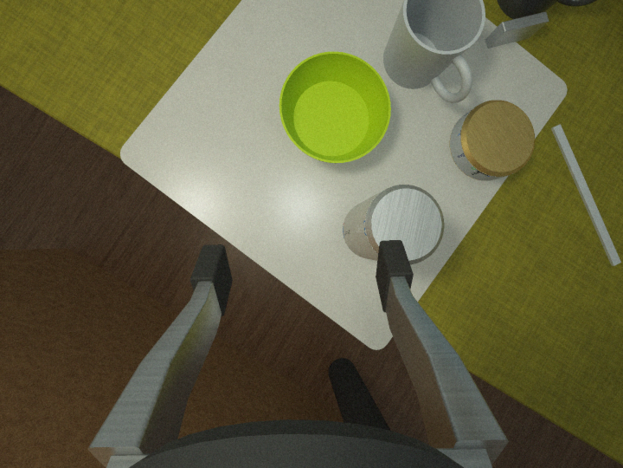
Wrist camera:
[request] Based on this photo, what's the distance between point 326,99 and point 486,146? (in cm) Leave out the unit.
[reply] 18
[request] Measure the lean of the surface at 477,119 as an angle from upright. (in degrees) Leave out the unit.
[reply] 89
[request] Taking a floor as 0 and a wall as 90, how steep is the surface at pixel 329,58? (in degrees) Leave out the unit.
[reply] 74
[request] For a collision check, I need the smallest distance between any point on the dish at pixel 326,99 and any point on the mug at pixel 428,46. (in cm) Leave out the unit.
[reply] 3
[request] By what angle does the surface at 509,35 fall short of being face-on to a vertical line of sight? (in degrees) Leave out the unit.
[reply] 90
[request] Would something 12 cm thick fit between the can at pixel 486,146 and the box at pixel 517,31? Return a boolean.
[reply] false
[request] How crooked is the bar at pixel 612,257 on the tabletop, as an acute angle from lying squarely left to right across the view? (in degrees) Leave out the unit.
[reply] 66
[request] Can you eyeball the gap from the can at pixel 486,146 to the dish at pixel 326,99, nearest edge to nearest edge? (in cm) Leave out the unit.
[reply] 8
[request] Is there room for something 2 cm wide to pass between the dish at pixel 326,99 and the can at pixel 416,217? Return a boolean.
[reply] true
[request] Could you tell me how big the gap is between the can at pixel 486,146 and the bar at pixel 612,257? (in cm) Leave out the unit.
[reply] 5
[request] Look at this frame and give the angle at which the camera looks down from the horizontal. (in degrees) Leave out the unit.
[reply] 86
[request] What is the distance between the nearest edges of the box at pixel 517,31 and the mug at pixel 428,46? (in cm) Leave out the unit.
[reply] 6
